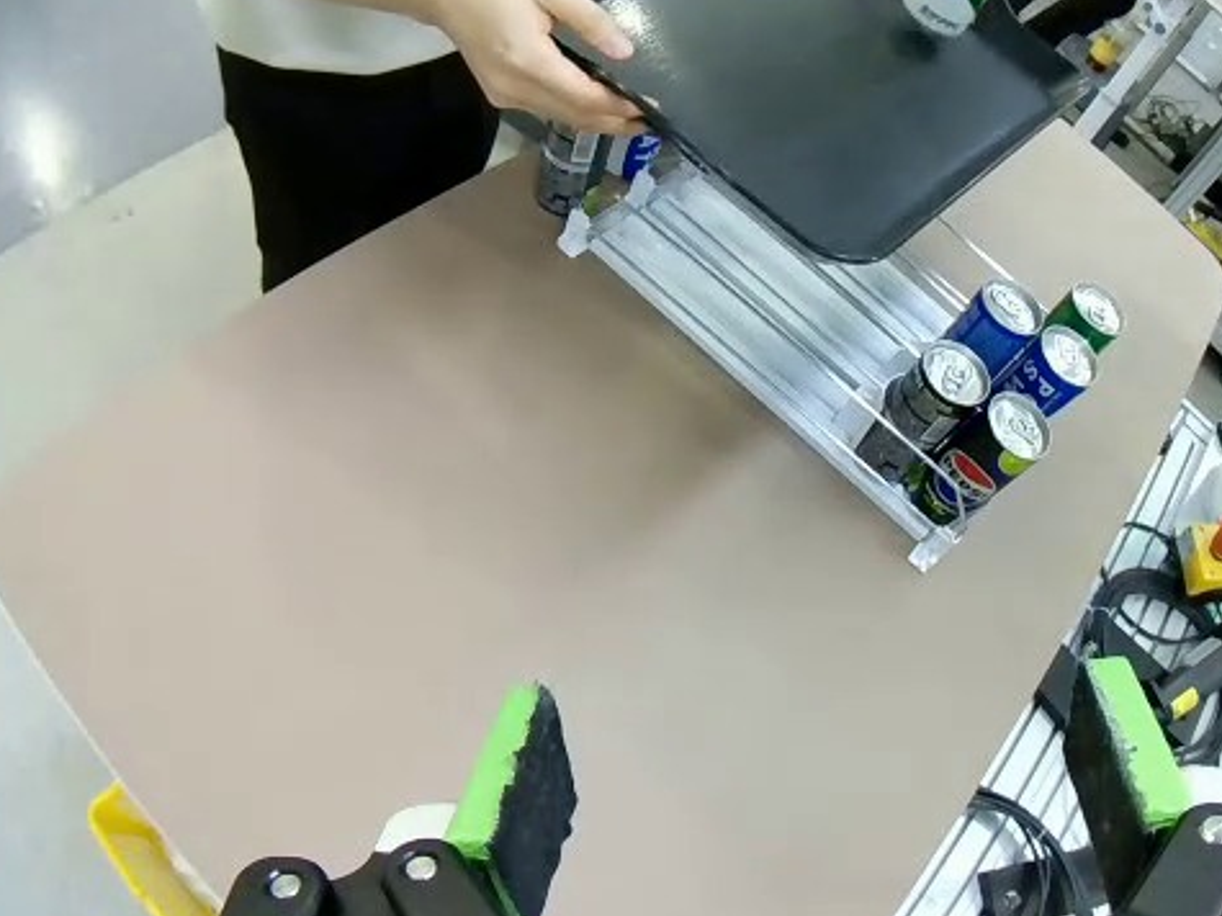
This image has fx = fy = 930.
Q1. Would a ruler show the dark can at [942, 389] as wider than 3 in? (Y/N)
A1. N

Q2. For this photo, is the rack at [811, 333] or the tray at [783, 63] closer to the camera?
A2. the tray

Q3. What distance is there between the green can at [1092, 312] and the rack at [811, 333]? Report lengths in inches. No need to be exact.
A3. 9 in

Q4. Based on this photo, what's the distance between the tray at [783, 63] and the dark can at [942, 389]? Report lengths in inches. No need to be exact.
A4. 10 in

